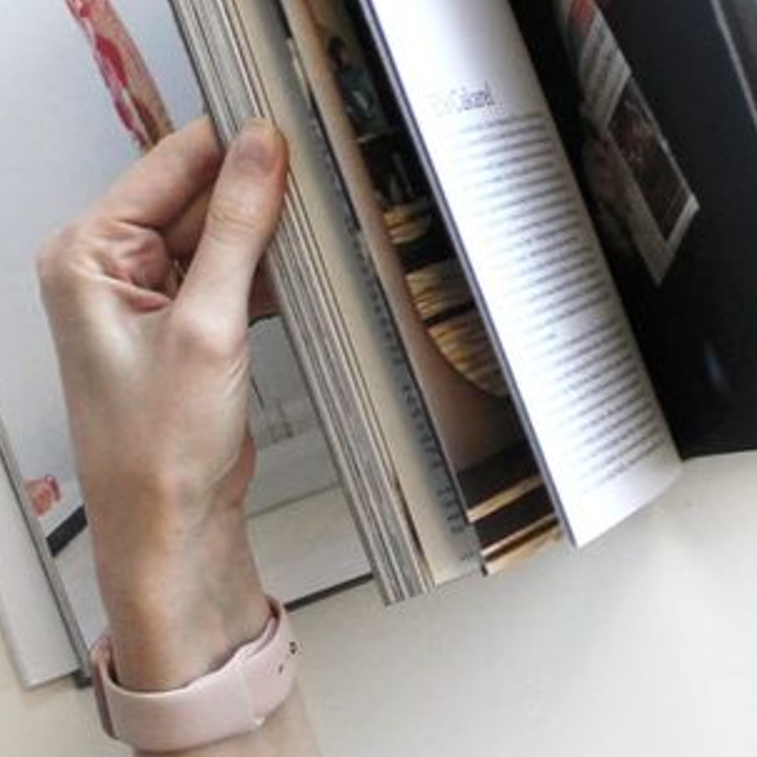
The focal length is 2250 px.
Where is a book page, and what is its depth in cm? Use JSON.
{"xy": [625, 33], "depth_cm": 68.4}
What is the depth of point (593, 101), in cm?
70.9
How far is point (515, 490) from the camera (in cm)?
68.8
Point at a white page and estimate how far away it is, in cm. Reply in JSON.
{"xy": [468, 96], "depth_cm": 67.6}
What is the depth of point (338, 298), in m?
0.67
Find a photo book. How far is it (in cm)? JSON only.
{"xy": [480, 83], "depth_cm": 68.5}
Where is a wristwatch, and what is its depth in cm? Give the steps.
Position in the image: (203, 695)
Endpoints: (103, 723), (296, 665)
Span in pixels = √((296 - 103)² + (723 - 665)²) = 202 px
Real span ≈ 6.3 cm
Distance from the camera = focal length × real span / span in pixels = 2250 × 6.3 / 202 = 70.2 cm
